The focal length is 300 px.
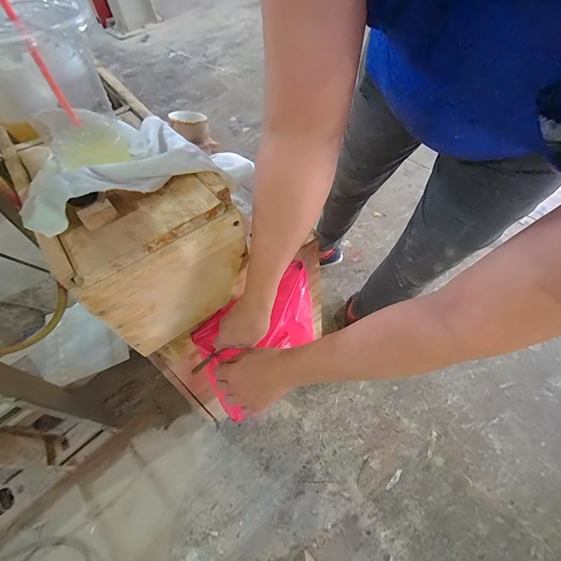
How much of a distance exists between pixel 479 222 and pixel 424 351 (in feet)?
1.08

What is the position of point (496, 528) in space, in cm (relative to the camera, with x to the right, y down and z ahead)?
(52.6, 60.6, 73.4)

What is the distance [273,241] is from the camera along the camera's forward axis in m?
0.33

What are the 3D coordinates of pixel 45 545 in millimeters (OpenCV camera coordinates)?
(-568, 641, 728)

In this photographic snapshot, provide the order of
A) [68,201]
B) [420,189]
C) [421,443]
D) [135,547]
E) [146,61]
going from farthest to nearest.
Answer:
[146,61], [420,189], [421,443], [135,547], [68,201]

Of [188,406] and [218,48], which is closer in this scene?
[188,406]

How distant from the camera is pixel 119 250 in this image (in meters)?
0.29

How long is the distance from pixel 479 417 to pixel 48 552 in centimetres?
116.5

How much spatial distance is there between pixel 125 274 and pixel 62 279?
51mm

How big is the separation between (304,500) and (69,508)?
601 millimetres

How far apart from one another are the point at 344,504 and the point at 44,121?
98.1 cm

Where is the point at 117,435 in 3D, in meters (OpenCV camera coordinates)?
(-0.471, 0.448, 0.868)

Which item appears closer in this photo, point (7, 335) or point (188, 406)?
point (188, 406)

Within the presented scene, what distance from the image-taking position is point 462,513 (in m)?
0.75

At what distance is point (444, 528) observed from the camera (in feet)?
2.43

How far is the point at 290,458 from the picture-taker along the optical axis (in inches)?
32.72

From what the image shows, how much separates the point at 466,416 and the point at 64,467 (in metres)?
1.12

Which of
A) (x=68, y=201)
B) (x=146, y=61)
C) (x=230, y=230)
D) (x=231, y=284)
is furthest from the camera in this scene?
(x=146, y=61)

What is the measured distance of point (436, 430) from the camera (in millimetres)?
855

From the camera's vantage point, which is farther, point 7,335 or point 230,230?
point 7,335

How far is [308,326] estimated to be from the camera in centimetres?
58.0

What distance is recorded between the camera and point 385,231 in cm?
126.6

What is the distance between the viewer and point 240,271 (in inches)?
16.70
